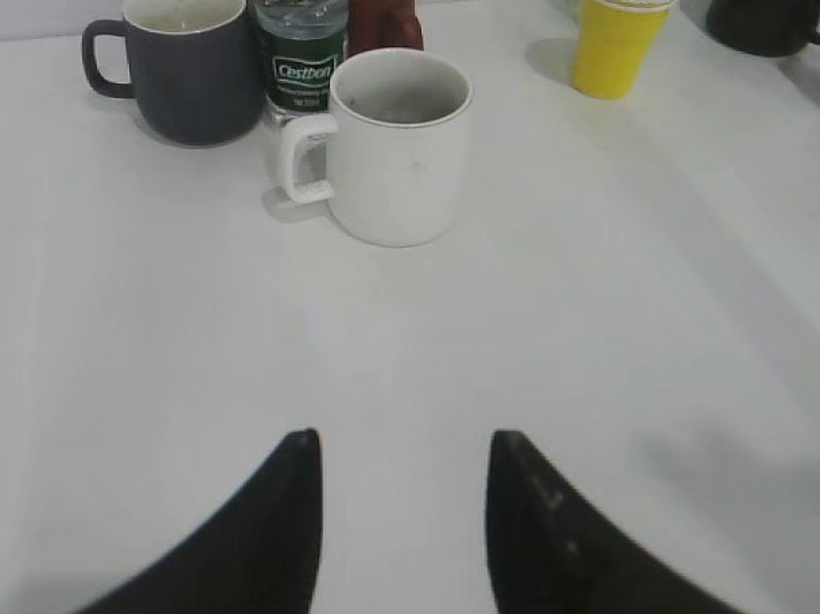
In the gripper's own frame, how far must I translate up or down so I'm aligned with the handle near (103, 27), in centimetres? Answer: up by 8.5
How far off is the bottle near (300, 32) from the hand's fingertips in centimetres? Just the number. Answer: 36.7
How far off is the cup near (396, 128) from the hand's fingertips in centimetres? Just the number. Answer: 26.4
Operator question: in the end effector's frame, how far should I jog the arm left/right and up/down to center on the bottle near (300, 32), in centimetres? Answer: left by 6.1, up by 8.2
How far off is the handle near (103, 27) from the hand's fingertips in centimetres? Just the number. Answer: 43.3
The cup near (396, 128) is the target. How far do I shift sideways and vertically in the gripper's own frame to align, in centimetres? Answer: left by 0.1, up by 3.4
